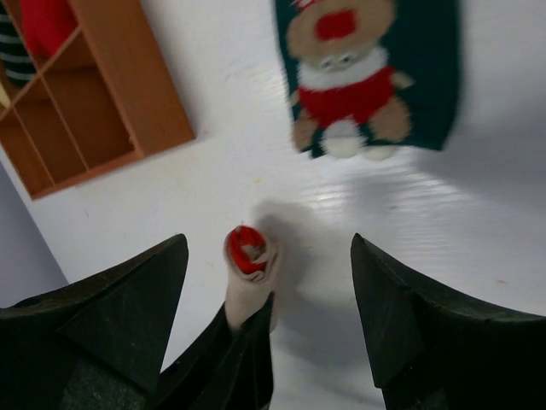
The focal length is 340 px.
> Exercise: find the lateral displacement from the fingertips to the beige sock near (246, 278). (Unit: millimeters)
left 16 mm
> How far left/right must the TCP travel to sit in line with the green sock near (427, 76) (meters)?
right 0.07 m
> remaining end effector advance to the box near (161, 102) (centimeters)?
13 cm
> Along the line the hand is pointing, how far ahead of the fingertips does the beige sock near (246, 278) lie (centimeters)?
2 cm
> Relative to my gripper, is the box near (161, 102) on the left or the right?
left
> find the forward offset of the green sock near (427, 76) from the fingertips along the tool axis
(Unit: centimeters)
6 cm
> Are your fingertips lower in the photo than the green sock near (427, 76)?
yes
